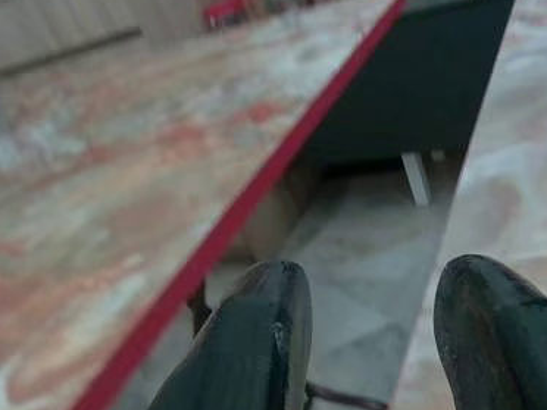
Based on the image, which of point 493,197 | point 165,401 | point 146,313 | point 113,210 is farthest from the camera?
point 113,210

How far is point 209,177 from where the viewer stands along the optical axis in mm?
463

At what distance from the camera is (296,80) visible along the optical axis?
0.60 m

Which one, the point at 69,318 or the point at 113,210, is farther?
the point at 113,210

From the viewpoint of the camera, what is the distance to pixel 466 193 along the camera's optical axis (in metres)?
0.30

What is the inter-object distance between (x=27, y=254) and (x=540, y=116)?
1.210 ft

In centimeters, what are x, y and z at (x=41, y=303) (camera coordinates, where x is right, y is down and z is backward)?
(-14.2, 6.2, -38.2)

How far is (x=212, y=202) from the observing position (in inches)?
16.54

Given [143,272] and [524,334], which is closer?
[524,334]

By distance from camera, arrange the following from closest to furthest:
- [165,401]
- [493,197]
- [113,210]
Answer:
[165,401] → [493,197] → [113,210]

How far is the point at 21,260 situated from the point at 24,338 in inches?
4.59

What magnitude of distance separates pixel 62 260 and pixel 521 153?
30.8cm

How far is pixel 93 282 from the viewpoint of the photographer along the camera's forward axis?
379 millimetres

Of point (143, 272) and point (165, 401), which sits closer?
point (165, 401)

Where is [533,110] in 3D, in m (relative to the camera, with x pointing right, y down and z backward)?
(0.158, -0.058, -0.354)

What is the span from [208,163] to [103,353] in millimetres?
211

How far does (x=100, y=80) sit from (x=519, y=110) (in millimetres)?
720

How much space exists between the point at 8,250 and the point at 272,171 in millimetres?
214

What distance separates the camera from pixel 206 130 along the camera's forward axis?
0.57 metres

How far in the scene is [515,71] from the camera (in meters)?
0.42

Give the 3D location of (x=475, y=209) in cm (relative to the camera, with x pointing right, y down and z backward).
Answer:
(9.9, 0.2, -28.6)

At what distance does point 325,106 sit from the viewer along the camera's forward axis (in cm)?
55.8

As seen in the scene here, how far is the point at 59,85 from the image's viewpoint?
1.00m
